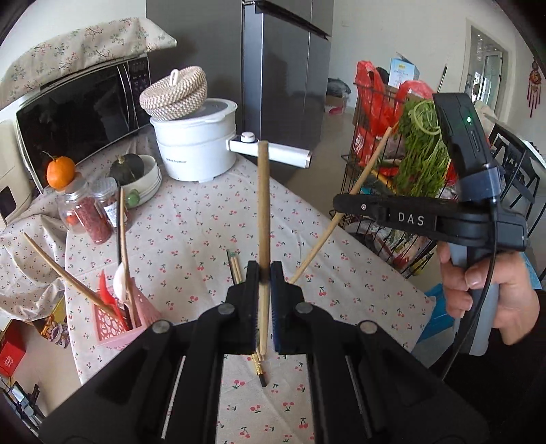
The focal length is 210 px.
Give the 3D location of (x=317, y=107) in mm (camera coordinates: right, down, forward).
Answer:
(313, -624, 1088)

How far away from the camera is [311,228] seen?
42.8cm

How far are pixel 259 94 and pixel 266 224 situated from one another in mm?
567

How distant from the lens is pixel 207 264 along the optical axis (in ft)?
1.184

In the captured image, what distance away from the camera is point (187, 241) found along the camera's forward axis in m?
0.397

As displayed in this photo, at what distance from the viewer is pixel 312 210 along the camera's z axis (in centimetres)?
46.8

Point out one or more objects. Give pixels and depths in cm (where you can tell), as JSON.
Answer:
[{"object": "pink perforated utensil holder", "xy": [116, 318], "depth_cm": 20.6}, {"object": "microwave", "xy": [78, 112]}, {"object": "wooden chopstick", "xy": [263, 211], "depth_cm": 13.7}]

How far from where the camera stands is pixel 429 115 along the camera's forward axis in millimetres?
199

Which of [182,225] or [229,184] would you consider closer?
[182,225]

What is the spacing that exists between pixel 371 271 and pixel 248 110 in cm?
57.5

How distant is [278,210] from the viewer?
0.470 metres

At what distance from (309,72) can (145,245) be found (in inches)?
37.46

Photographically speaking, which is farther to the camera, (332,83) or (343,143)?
(332,83)

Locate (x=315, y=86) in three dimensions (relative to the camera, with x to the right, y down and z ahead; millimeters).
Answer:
(276, -679, 945)

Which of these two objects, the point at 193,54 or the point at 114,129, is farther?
the point at 193,54

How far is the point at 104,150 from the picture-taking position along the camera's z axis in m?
0.506

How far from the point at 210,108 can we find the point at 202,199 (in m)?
0.239

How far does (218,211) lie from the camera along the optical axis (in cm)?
46.4
